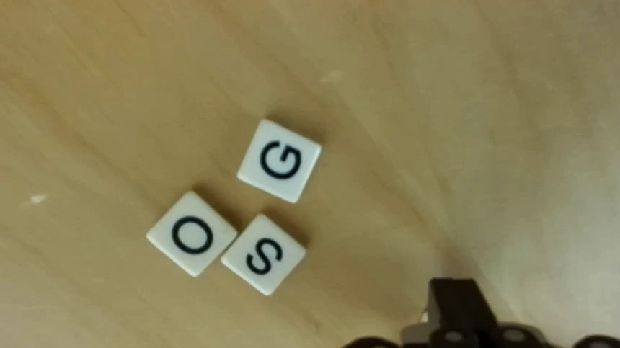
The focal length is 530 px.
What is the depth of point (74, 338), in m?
0.158
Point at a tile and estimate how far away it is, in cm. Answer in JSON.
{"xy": [192, 234], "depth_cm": 15.1}
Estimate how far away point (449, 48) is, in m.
0.156
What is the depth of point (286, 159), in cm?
15.1
